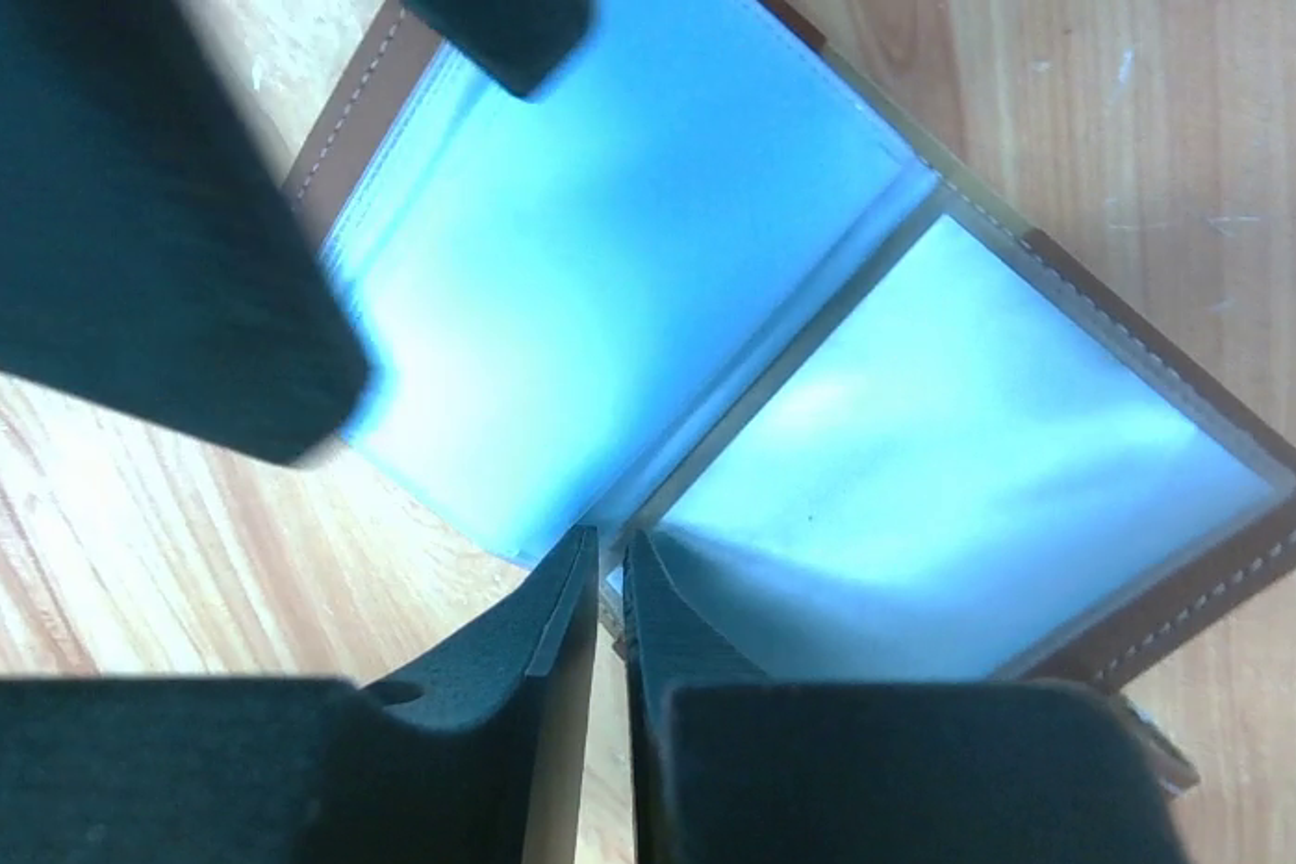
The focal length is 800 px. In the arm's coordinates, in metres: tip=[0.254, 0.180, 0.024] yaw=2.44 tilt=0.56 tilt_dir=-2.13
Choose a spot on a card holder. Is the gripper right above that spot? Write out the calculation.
Card holder: at (735, 342)
Where the gripper would land: (611, 527)
Offset right in the image ≈ 0.022 m
Offset up in the image ≈ 0.039 m
Image right, in the arm's axes = (cos(yaw), sin(yaw)) = (cos(2.44), sin(2.44)) = (-0.764, 0.645)
Image up, in the arm's axes = (-sin(yaw), cos(yaw)) = (-0.645, -0.764)
Move = offset right × image right + offset up × image up = 0.022 × (-0.764, 0.645) + 0.039 × (-0.645, -0.764) = (-0.042, -0.016) m
Target = tip + move = (0.254, 0.180) + (-0.042, -0.016) = (0.212, 0.164) m
Distance to move = √((-0.042)² + (-0.016)²) = 0.045 m
Lined up (within 0.02 m)? 0.045 ≥ 0.02, so no
